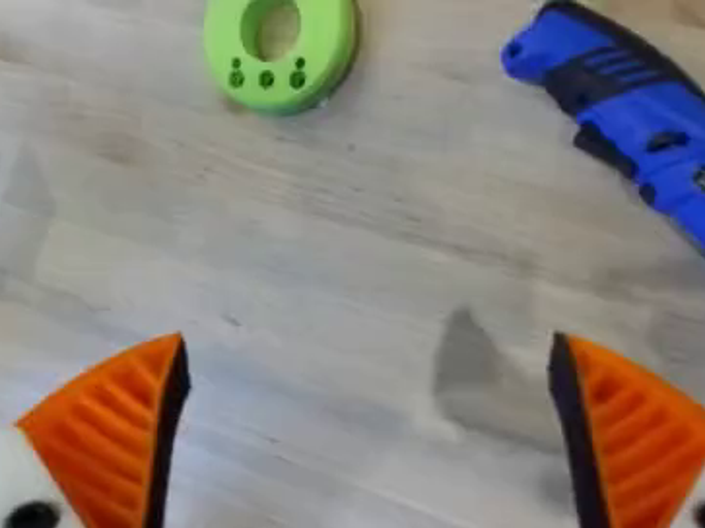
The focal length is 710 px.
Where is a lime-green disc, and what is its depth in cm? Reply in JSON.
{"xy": [278, 86], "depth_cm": 39.6}
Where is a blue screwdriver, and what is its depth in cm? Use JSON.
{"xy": [659, 132], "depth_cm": 32.0}
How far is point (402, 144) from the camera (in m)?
0.40
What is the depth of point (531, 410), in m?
0.39
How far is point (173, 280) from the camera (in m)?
0.45
